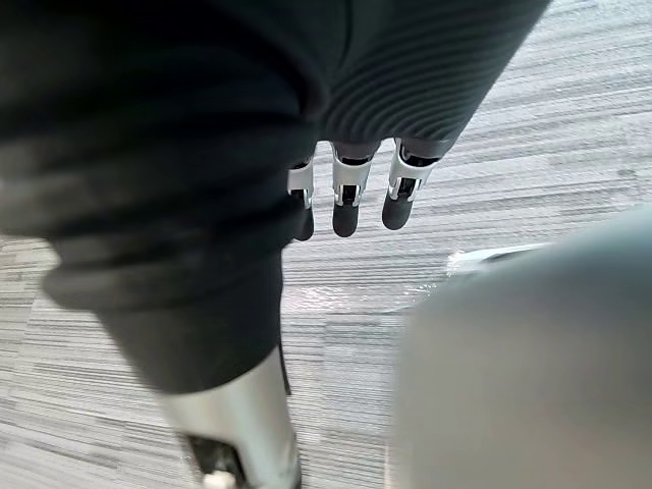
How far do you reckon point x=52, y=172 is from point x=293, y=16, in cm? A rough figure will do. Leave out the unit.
4
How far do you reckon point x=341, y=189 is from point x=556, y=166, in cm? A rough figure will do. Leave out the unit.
57
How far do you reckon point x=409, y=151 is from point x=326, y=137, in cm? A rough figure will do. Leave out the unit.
5
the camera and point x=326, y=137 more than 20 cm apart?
no
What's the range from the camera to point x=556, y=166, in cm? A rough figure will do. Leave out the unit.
55
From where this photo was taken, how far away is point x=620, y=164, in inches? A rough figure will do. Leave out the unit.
20
